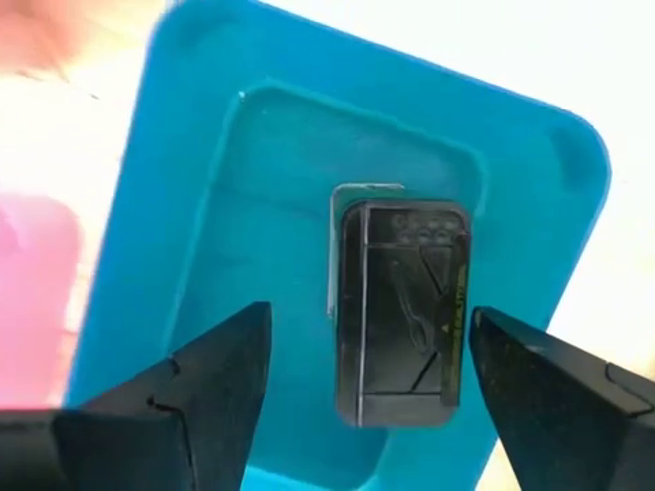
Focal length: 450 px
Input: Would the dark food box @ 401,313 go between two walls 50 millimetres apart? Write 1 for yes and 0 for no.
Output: 1
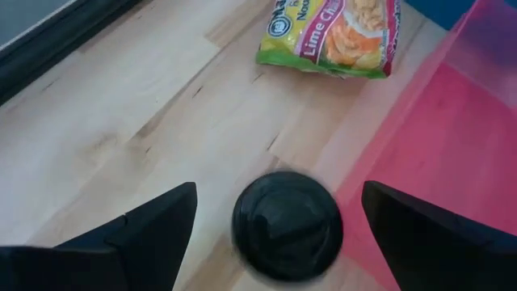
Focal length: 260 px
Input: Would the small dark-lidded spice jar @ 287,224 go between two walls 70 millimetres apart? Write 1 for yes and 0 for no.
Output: 1
